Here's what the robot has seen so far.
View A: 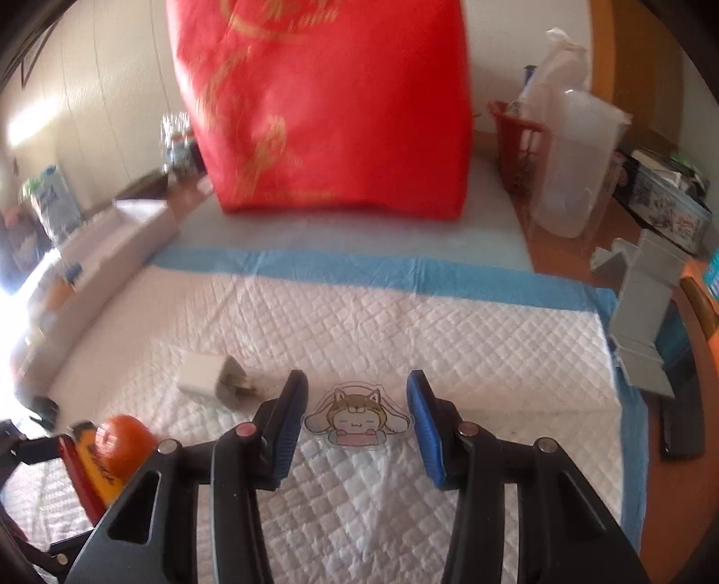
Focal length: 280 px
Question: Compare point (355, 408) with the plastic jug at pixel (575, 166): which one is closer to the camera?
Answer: point (355, 408)

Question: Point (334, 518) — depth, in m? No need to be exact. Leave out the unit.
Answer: 0.09

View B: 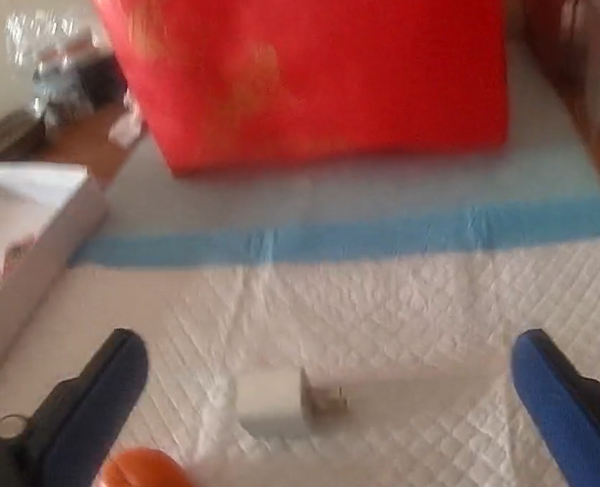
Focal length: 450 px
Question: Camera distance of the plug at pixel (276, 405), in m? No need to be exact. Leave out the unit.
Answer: 0.17

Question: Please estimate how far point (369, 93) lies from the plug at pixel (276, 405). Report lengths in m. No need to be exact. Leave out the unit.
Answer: 0.18

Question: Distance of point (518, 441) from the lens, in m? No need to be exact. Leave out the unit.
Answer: 0.16

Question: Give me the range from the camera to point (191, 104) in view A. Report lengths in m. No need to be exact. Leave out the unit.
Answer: 0.18

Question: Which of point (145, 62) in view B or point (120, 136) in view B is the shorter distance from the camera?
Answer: point (145, 62) in view B

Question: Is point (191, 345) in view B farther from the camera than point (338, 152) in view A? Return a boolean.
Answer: True

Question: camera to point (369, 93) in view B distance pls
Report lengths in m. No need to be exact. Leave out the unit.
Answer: 0.25

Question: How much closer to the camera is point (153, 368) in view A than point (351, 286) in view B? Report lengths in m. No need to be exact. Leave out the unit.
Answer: 0.09

